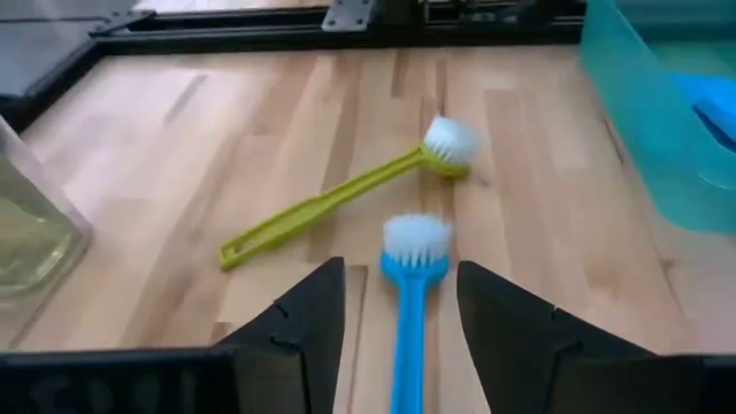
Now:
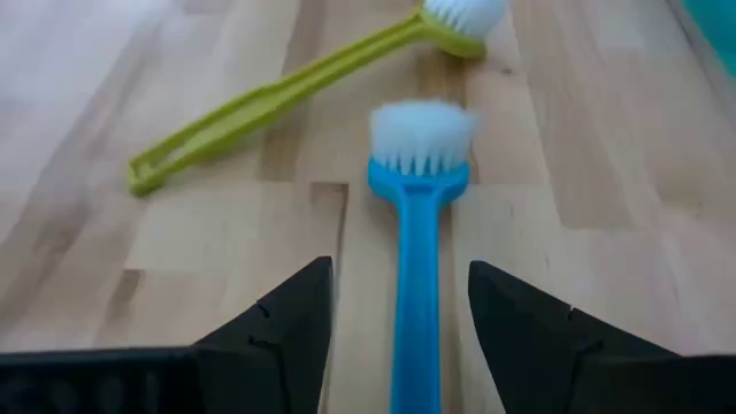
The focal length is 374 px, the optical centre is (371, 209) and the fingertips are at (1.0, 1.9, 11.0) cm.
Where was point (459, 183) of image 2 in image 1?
[440, 272]
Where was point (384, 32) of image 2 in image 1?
[395, 160]
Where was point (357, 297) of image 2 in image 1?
[370, 347]
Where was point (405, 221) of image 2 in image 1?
[403, 297]
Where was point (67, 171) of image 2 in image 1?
[176, 252]
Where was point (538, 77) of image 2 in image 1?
[507, 189]
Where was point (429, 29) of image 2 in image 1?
[427, 159]
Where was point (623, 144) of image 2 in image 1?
[565, 239]
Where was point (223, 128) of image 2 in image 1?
[283, 226]
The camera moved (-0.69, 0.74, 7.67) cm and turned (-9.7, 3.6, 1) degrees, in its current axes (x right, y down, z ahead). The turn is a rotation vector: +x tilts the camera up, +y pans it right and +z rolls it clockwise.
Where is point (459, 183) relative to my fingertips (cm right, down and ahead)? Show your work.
In image 1: (440, 272)
Lens distortion: small
Without the rotation = (440, 272) rotated by (9.7, -3.6, -1) degrees = (416, 207)
Parallax in x = 416 - 459 = -43 px
Pixels from centre = 416 - 371 = 45 px
Depth = (focal length · move right - pixels from centre · move ahead) / parallax = (374 · (-0.69) - 45 · 7.67) / (-43) = (-258.06 - 345.15) / (-43) = -603.21 / (-43) = 14.0 cm
Right of the camera = (x - centre x) · depth / focal length = (459 - 371) · 14.0 / 374 = 3.3 cm
Down from the camera = (y - centre y) · depth / focal length = (183 - 209) · 14.0 / 374 = -1.0 cm
From the fingertips = (right, down, depth) - fingertips = (3.3, -1.0, 14.0) - (1.0, 1.9, 11.0) = (2.3, -2.9, 3.0) cm
Would closing now pinch that exact spot? no
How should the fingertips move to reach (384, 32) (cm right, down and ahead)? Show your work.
In image 1: (395, 160)
Lens distortion: small
Without the rotation = (395, 160) rotated by (9.7, -3.6, -1) degrees = (370, 93)
Parallax in y = 93 - 32 = 61 px
Pixels from centre = 93 - 209 = -116 px
Depth = (focal length · move down - pixels from centre · move ahead) / parallax = (374 · 0.74 - (-116) · 7.67) / 61 = (276.76 - (-889.72)) / 61 = 1166.48 / 61 = 19.1 cm
Right of the camera = (x - centre x) · depth / focal length = (384 - 371) · 19.1 / 374 = 0.7 cm
Down from the camera = (y - centre y) · depth / focal length = (32 - 209) · 19.1 / 374 = -9.0 cm
From the fingertips = (right, down, depth) - fingertips = (0.7, -9.0, 19.1) - (1.0, 1.9, 11.0) = (-0.3, -10.9, 8.1) cm
Would closing now pinch that exact spot? no
